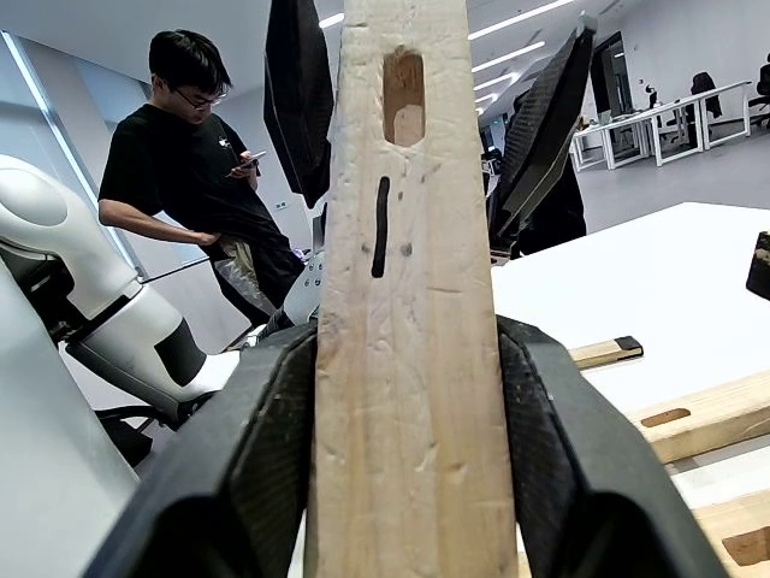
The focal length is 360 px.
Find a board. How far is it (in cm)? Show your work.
Position in the image: (728, 414)
Opposite edges: (698, 393), (715, 448)
Apparent size = sqrt((715 - 698)^2 + (448 - 393)^2) = 58 px
True size: about 4.0 cm
Distance from the camera = focal length * true size / apparent size = 360 * 4.0 / 58 = 24.8 cm
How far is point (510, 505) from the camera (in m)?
0.068
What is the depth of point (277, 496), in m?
0.064
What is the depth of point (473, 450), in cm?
7.0
